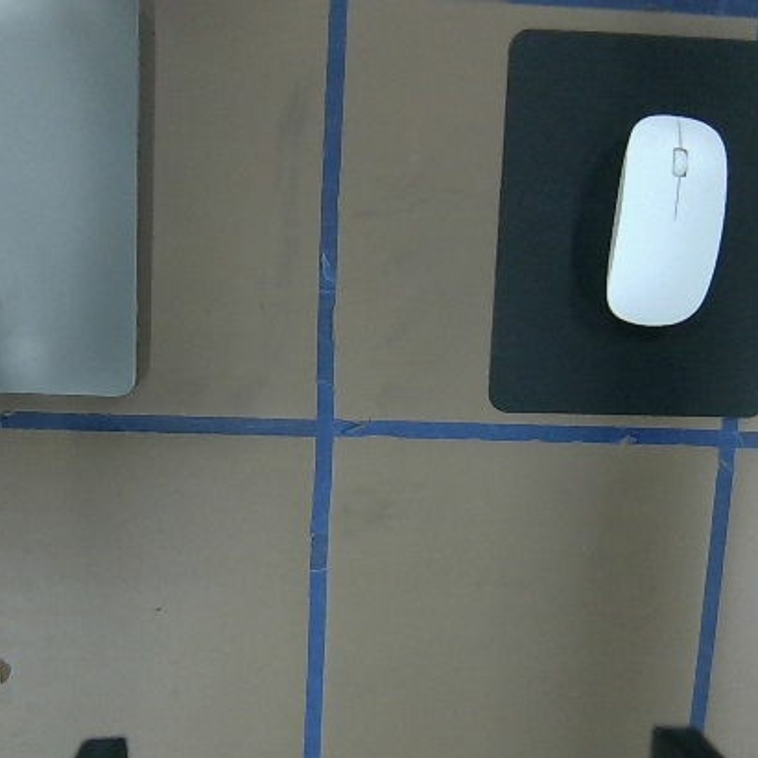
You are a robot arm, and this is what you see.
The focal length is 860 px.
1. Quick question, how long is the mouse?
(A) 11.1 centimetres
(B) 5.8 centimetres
A
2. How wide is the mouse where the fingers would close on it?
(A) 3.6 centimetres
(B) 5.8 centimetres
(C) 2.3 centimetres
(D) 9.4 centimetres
B
